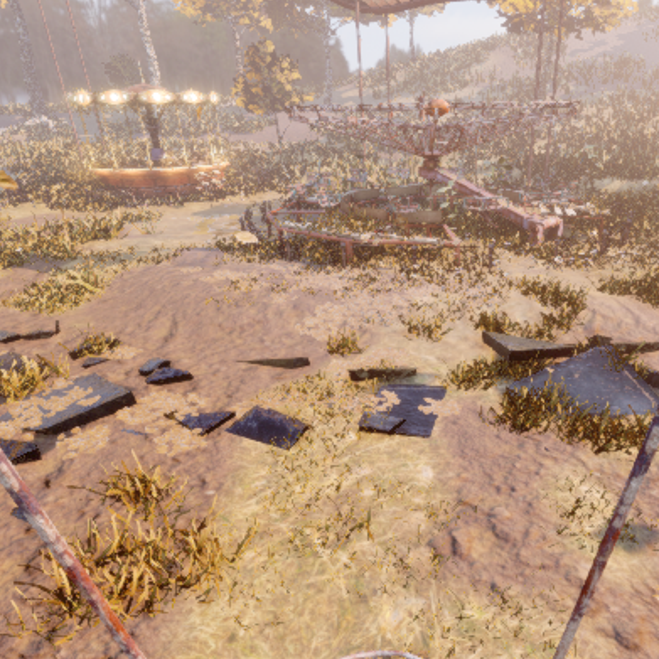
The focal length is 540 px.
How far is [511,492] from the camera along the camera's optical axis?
6172 mm

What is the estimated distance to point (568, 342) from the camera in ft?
34.1

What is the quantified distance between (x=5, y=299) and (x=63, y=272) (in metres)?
2.04

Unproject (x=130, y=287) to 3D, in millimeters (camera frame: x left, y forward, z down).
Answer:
(5157, 15603, -974)

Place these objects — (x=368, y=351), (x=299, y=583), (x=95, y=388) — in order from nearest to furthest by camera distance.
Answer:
(x=299, y=583) < (x=95, y=388) < (x=368, y=351)

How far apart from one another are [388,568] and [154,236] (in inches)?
734

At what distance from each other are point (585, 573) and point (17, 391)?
9.54 meters

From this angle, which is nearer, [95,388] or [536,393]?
[536,393]

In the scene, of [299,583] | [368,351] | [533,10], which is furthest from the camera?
[533,10]

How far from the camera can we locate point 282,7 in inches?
2403

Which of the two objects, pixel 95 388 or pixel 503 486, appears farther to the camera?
pixel 95 388

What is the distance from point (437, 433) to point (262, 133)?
175 feet

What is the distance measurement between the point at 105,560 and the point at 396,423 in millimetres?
4000

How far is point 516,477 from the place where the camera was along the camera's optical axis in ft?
21.2

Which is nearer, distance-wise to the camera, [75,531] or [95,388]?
[75,531]

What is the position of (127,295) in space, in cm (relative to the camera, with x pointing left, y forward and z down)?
(509, 1512, -73)

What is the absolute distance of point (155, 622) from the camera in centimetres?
501

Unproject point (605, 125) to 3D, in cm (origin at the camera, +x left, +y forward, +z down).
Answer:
(-2016, 3899, -1461)

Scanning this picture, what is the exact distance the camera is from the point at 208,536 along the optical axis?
6019 millimetres

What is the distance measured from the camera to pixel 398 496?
6.35 m

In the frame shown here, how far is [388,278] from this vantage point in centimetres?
1411

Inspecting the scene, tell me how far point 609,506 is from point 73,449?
7264 mm

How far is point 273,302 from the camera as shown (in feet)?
42.6
